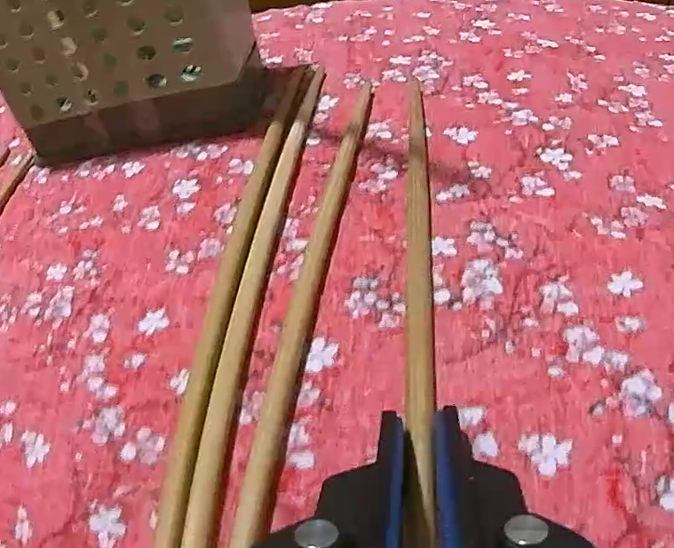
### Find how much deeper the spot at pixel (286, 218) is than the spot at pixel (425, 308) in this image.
4cm

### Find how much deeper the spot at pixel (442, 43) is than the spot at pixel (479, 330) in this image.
12cm

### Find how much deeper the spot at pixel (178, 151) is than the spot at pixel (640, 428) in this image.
12cm

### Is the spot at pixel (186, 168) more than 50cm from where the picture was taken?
no

